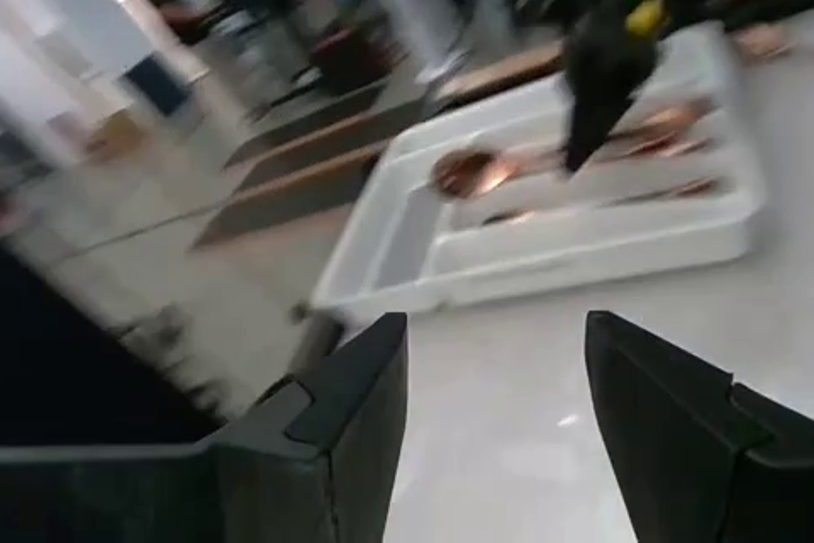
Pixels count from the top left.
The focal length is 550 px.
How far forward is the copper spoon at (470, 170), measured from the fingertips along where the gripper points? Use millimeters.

I'd say 335 mm.

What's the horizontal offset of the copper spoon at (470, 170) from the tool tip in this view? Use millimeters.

Maybe 1 mm left.

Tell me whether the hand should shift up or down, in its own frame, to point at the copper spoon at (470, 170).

It's down.

